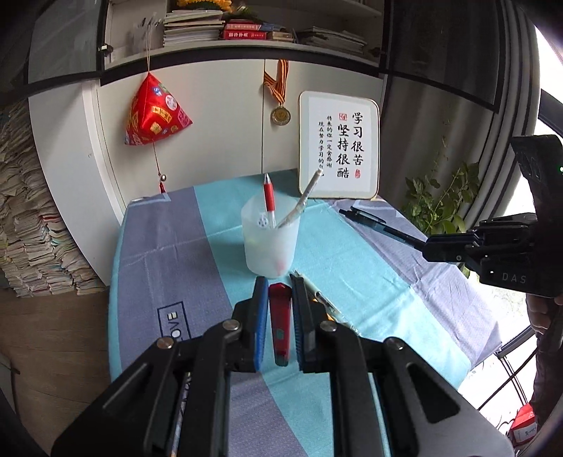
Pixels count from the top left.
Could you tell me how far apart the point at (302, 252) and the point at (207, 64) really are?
~22.7 in
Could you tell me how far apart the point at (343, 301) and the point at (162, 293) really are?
~10.0 in
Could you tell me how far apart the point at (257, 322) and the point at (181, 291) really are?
~9.1 in
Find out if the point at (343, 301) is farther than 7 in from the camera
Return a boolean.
true
